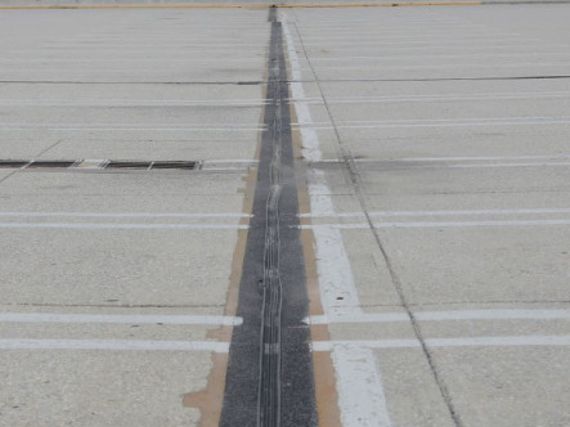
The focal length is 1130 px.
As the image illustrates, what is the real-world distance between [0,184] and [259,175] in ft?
6.68

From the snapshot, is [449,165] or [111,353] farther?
[449,165]

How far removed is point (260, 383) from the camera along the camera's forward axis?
4592mm

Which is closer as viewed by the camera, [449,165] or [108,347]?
[108,347]

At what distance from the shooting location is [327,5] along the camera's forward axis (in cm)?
4567

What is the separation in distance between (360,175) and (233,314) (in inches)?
151

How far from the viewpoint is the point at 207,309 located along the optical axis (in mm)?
5581

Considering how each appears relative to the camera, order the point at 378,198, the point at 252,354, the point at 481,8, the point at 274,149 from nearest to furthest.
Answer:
the point at 252,354 < the point at 378,198 < the point at 274,149 < the point at 481,8

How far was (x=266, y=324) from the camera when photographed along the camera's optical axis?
5.33m

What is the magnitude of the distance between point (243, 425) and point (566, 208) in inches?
166

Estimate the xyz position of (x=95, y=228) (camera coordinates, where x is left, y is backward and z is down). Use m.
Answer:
(1.23, -7.35, 0.10)

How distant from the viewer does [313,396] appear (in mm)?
4468

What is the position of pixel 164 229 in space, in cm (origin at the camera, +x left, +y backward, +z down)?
(78, -729, 10)

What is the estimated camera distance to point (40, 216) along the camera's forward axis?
7.68 meters

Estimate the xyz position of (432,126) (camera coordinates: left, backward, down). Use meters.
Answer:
(-1.55, -11.85, -0.91)

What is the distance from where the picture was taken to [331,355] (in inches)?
193

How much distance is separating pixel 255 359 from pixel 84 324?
966mm

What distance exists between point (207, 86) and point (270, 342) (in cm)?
1103

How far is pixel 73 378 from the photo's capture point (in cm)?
466

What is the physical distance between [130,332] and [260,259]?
1414 mm

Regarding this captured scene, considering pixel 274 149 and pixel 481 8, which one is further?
pixel 481 8

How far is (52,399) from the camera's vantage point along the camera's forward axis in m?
4.45

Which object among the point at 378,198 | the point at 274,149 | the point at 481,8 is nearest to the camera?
the point at 378,198
